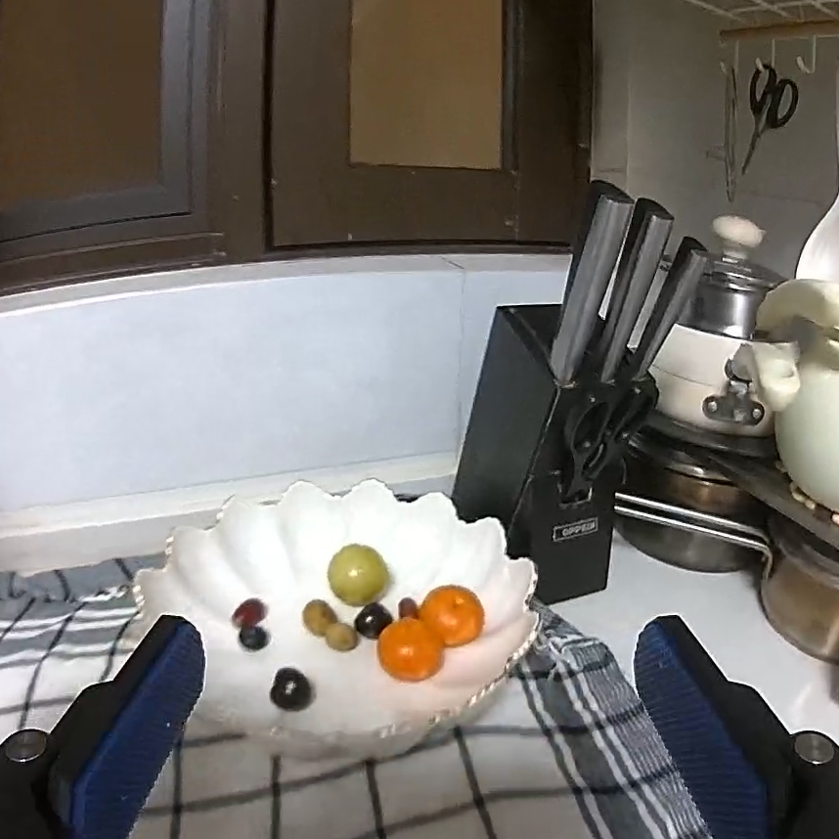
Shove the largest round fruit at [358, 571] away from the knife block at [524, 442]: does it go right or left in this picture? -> left
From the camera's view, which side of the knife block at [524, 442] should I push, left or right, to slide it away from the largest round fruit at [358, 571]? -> left
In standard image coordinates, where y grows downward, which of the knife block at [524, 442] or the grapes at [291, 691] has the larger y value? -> the grapes
